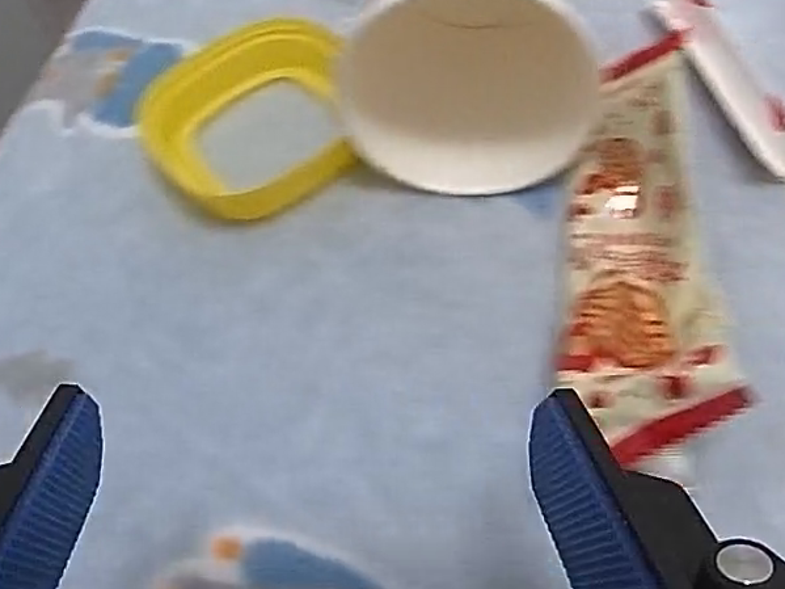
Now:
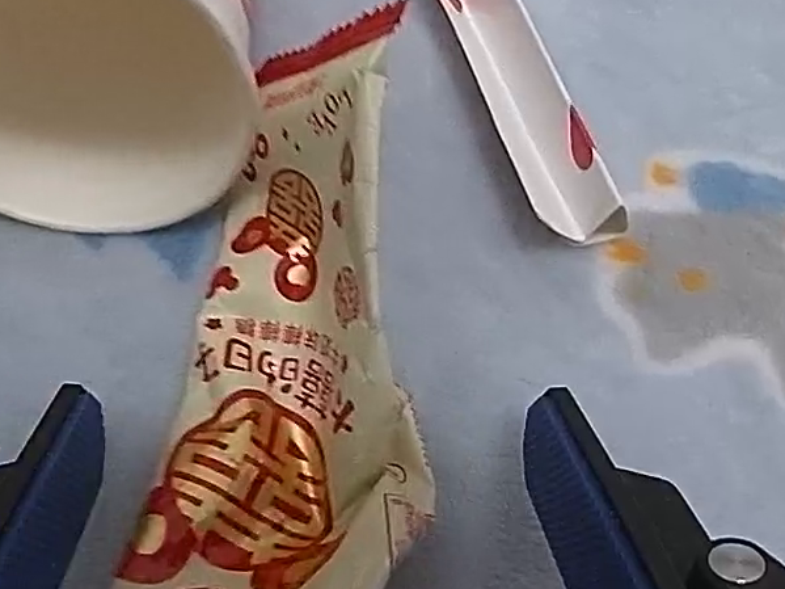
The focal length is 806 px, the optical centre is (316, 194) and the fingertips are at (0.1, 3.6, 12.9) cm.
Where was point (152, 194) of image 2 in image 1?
[528, 165]
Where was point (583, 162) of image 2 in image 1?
[783, 129]
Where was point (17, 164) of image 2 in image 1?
[431, 154]
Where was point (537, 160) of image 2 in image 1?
[753, 131]
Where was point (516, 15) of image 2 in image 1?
[725, 42]
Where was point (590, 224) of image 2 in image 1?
out of view
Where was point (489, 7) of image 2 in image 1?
[706, 39]
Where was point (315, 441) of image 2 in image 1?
[656, 300]
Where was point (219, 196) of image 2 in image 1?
[571, 161]
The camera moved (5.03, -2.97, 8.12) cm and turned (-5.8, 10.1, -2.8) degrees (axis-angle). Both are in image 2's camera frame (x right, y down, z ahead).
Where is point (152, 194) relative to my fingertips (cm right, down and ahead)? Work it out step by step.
In image 1: (528, 165)
Lens distortion: small
With the camera's turn undone = (528, 165) rotated by (5.8, -10.1, 2.8) degrees = (385, 91)
Disparity in x = 385 − 152 = 233 px
Pixels from centre = 385 − 316 = 69 px
Depth = (focal length × move right − pixels from centre × move ahead) ÷ disparity = (806 × 5.03 − 69 × 8.12) ÷ 233 = (4054.18 − 560.28) ÷ 233 = 3493.9 ÷ 233 = 15.0 cm
Right of the camera = (x − centre x) × depth ÷ focal length = (152 − 316) × 15.0 ÷ 806 = -3.1 cm
Down from the camera = (y − centre y) × depth ÷ focal length = (194 − 194) × 15.0 ÷ 806 = 0.0 cm
Offset = (right, down, depth) − fingertips = (-3.1, 0.0, 15.0) − (0.1, 3.6, 12.9) = (-3.2, -3.6, 2.1) cm
Between the fingers? no
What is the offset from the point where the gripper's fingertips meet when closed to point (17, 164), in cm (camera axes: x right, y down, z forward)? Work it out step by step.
In image 1: (431, 154)
Lens distortion: small
With the camera's turn undone = (431, 154) rotated by (5.8, -10.1, 2.8) degrees = (292, 74)
Disparity in x = 292 − 17 = 275 px
Pixels from centre = 292 − 316 = -24 px
Depth = (focal length × move right − pixels from centre × move ahead) ÷ disparity = (806 × 5.03 − (-24) × 8.12) ÷ 275 = (4054.18 − (-194.88)) ÷ 275 = 4249.06 ÷ 275 = 15.5 cm
Right of the camera ≈ -6.0 cm
Down from the camera ≈ -0.6 cm
Offset = (right, down, depth) − fingertips = (-6.0, -0.6, 15.5) − (0.1, 3.6, 12.9) = (-6.1, -4.2, 2.6) cm
Between the fingers? no
